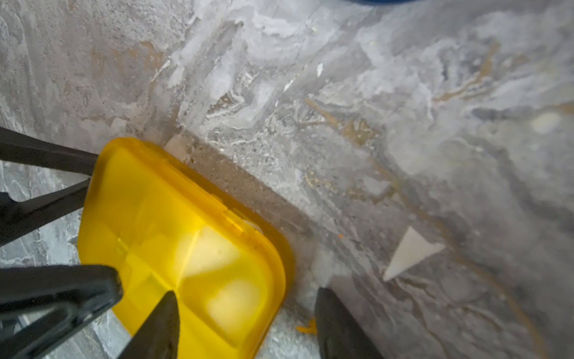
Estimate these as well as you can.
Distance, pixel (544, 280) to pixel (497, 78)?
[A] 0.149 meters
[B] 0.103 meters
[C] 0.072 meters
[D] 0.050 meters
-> D
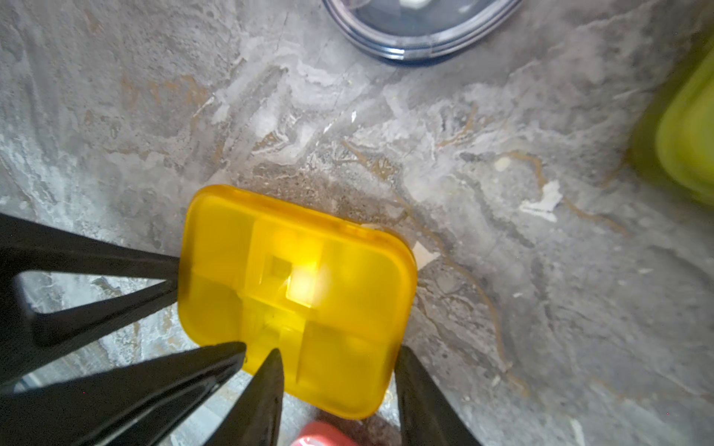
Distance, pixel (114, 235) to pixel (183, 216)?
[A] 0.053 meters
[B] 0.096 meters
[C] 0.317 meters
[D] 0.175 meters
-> A
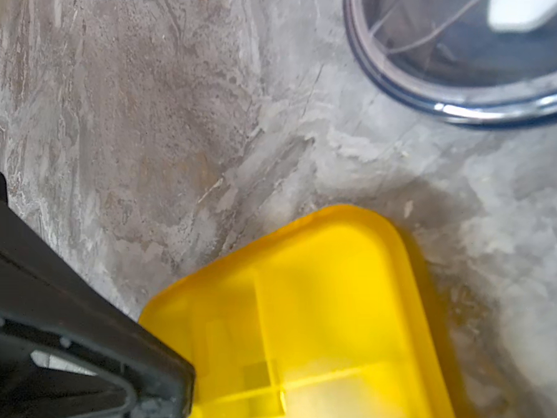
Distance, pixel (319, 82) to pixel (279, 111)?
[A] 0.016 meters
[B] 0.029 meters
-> A
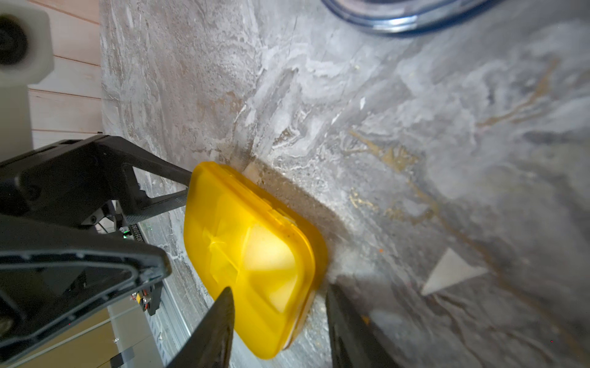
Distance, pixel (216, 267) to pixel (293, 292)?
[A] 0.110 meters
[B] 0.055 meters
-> B
